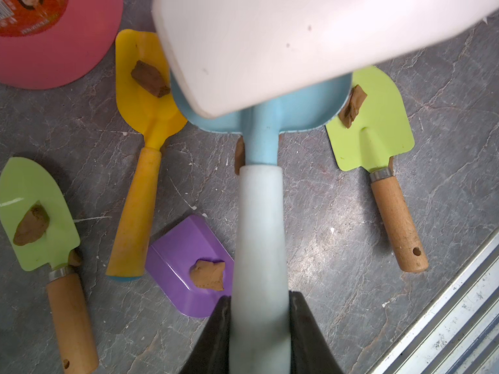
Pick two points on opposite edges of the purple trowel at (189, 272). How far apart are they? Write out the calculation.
Actual span ≈ 6.7 cm
Endpoints: (164, 292), (223, 247)
Span in the image = √((223 - 164)² + (292 - 247)²) = 74 px
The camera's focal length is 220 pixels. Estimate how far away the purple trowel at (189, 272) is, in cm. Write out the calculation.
Depth = focal length · actual span / span in the image = 220 · 6.7 / 74 = 19.9 cm
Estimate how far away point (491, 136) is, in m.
0.223
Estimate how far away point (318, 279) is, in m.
0.219
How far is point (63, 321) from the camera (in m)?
0.185
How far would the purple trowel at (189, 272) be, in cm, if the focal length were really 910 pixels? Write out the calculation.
Depth = focal length · actual span / span in the image = 910 · 6.7 / 74 = 82.4 cm
